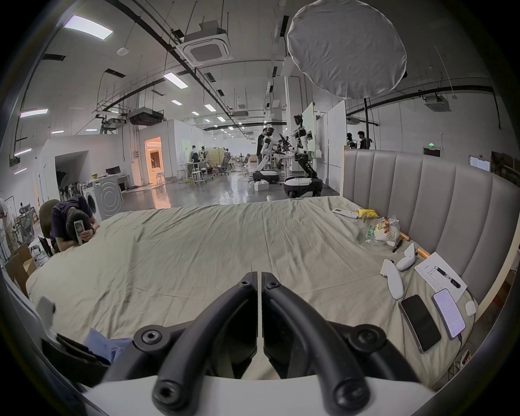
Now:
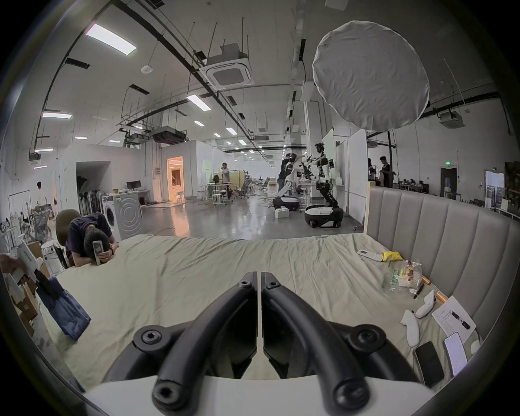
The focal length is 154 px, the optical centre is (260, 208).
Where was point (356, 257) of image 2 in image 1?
[330, 214]
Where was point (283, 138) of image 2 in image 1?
[263, 114]
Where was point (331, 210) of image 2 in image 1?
[310, 180]
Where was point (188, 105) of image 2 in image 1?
[164, 84]
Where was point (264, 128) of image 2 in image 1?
[244, 104]
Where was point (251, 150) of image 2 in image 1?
[231, 127]
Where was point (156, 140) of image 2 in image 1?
[133, 123]
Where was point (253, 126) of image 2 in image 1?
[232, 102]
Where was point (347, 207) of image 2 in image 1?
[326, 179]
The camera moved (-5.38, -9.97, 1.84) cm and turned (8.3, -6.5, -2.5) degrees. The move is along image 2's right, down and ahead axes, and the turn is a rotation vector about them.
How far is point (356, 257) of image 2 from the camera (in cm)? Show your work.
Match in image 1: (330, 214)
Lens distortion: too large to triangulate
Depth by eye ≈ 67.9 cm
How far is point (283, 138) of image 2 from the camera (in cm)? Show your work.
Match in image 1: (263, 114)
Lens distortion: too large to triangulate
Depth by eye ≈ 711.3 cm
